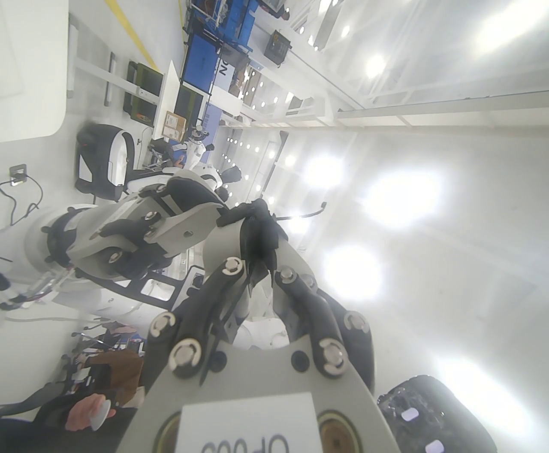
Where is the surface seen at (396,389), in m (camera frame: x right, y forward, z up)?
(0.311, 0.449, -0.386)

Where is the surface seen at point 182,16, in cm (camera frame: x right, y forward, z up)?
(-164.3, 385.6, 420.2)

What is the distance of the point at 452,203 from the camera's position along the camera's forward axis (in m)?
3.06

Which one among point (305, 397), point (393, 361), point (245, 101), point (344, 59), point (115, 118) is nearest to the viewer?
point (305, 397)

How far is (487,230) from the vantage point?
2.71 meters

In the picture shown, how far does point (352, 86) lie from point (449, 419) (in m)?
6.32

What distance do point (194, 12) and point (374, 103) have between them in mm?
4438

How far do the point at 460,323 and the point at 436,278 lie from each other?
0.66 m

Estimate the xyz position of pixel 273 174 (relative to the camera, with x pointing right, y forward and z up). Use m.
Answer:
(0.327, 6.326, 1.682)

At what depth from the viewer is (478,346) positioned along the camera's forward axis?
2.65m

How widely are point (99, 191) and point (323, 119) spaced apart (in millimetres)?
5219

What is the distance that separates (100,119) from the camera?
188.0 centimetres

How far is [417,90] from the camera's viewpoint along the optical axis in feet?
12.12

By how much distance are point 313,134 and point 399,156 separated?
96.78 inches

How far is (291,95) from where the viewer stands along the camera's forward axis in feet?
19.93

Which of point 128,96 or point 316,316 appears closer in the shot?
point 316,316

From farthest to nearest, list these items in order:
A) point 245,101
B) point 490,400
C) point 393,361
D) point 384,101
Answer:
point 245,101 → point 384,101 → point 393,361 → point 490,400

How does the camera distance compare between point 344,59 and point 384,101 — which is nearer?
point 384,101

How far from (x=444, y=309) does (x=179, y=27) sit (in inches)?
277.39

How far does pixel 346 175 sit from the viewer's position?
15.104 ft

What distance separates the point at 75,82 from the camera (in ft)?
4.68

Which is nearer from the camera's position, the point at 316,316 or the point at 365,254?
the point at 316,316

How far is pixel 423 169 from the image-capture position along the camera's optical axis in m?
3.45
